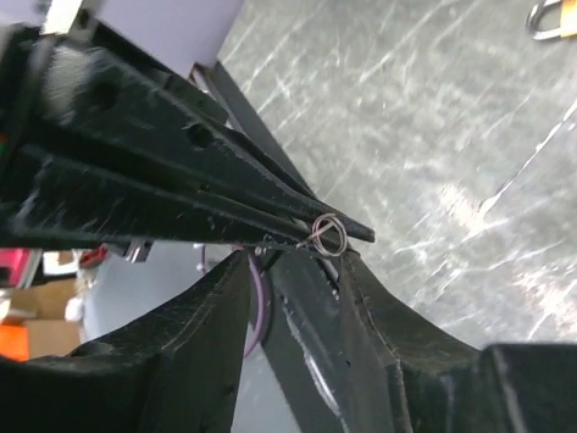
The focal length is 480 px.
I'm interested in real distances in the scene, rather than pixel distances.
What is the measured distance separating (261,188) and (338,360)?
12.26 inches

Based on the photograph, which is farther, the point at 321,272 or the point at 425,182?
the point at 321,272

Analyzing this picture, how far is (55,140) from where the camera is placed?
13.1 centimetres

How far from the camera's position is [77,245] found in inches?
6.11

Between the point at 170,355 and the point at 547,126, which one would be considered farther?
the point at 547,126

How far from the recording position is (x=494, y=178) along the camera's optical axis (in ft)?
1.142

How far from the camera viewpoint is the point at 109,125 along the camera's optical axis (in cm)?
13.2

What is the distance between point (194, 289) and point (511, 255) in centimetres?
28.4

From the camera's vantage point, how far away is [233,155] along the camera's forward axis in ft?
0.525

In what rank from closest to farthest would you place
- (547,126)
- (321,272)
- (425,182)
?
(547,126), (425,182), (321,272)

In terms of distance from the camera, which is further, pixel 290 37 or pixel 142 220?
pixel 290 37

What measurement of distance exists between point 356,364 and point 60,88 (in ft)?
0.325

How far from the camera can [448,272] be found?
0.368 m

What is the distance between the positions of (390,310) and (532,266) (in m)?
0.267

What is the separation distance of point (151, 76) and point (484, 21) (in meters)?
0.308

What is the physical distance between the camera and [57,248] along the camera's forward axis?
0.147 metres

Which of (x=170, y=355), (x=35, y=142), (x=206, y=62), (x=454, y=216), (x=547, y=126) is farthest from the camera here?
(x=206, y=62)

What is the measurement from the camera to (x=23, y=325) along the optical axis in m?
2.301

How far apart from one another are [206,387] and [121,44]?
12.4 cm

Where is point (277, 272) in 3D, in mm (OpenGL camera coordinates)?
(-11, -60, -525)

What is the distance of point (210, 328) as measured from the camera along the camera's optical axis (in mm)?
94

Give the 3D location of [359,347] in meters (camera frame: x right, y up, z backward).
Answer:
(0.013, -0.024, -0.087)

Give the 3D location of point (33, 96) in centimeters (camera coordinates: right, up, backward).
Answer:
(-6.5, 3.1, -12.4)
